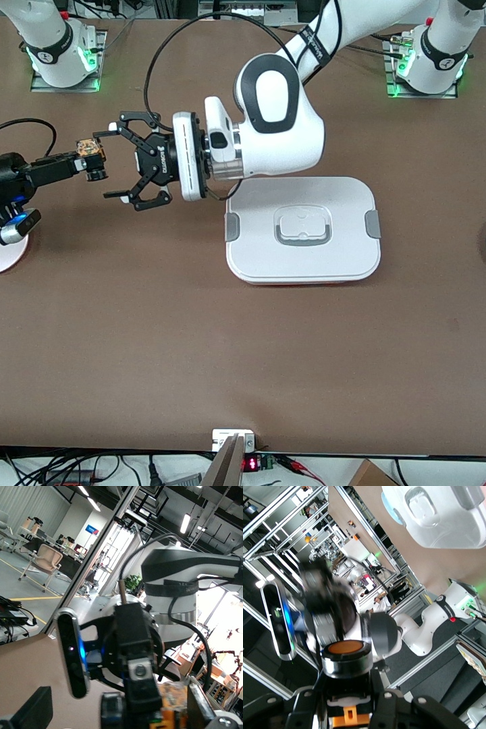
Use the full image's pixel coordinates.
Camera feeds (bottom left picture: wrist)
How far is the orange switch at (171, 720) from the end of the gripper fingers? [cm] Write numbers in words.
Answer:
Five centimetres
